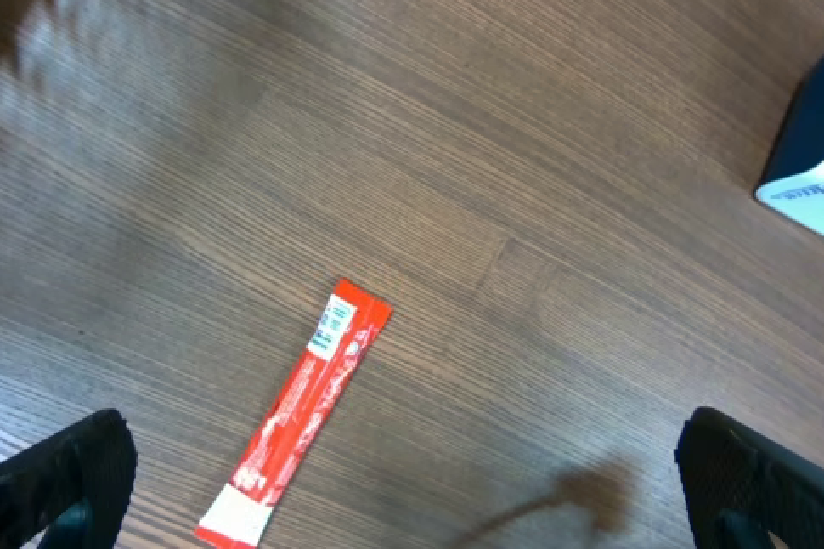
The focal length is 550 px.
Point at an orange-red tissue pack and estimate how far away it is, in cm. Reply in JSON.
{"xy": [357, 313], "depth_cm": 31.4}
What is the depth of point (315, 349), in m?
0.309
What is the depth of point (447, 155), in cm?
32.6
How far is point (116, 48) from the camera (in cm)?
28.7
